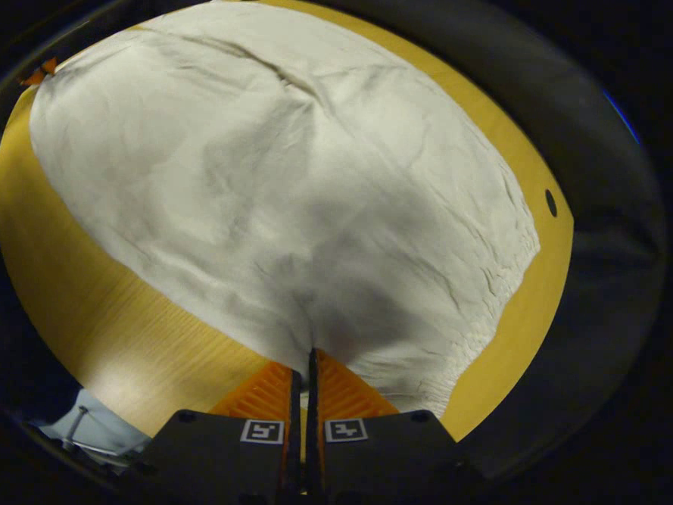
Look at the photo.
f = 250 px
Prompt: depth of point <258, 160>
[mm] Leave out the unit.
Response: 131

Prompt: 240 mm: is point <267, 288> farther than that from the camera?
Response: No.

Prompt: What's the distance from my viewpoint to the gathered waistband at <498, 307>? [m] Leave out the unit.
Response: 0.195

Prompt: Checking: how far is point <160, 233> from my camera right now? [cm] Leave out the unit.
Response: 11.0

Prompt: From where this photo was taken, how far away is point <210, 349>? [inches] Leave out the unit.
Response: 5.0

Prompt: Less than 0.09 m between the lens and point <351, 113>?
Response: No.

